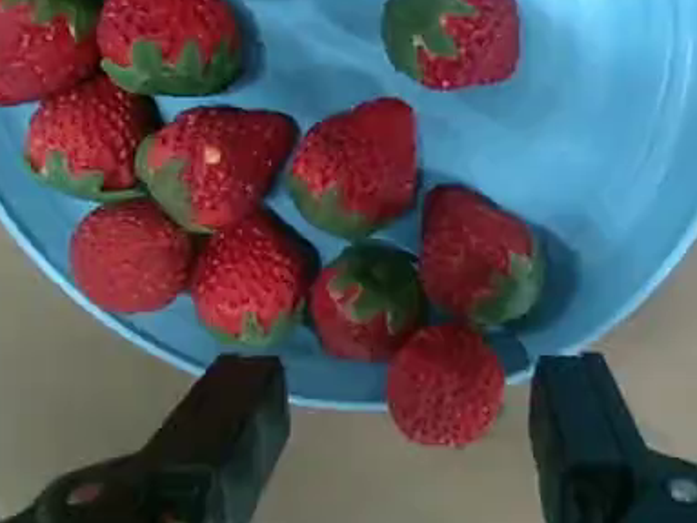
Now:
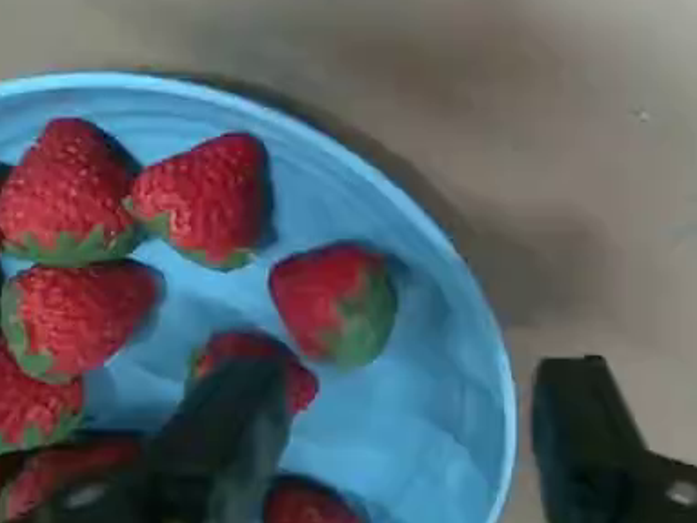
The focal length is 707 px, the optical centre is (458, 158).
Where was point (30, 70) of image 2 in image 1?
out of view
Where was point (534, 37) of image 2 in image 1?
out of view
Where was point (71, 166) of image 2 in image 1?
out of view
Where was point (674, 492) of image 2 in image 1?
on the gripper
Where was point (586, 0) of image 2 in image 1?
out of view
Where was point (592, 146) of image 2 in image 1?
out of view
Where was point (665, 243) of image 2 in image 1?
out of view
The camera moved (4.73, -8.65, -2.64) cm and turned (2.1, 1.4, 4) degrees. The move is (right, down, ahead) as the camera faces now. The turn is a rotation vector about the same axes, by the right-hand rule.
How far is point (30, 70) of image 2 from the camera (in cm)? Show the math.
In image 1: out of view, so can't triangulate
Estimated depth ≈ 18.6 cm
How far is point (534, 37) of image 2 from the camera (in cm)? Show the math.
In image 1: out of view, so can't triangulate
Estimated depth ≈ 18.2 cm
